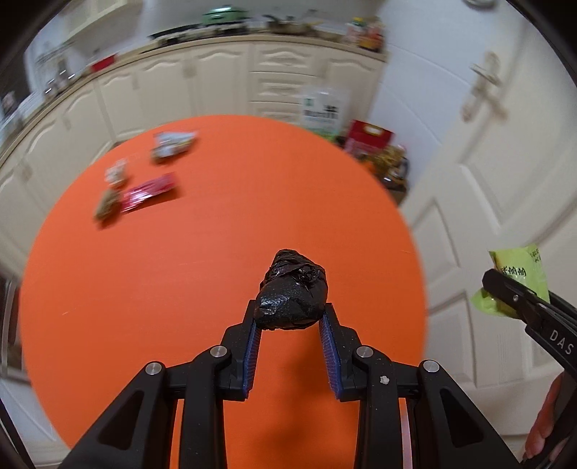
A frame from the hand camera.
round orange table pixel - x=224, y=274
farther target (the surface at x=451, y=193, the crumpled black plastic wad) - The surface at x=451, y=193.
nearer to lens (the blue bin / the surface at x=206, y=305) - Not found.
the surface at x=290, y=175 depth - 35 cm.
